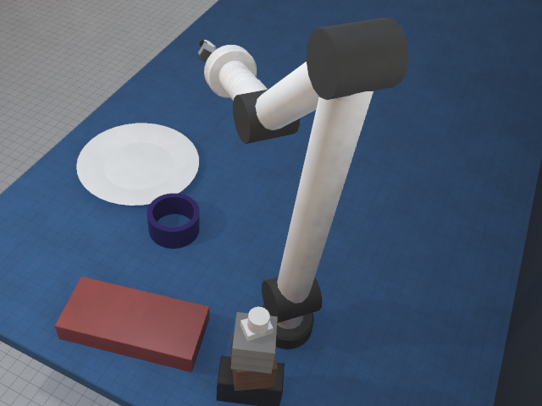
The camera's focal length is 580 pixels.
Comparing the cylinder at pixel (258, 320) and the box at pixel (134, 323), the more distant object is the box.
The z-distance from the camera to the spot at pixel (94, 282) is 94 cm.
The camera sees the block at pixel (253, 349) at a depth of 74 cm.
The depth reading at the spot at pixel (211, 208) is 113 cm.
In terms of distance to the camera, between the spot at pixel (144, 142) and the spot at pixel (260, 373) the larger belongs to the spot at pixel (144, 142).
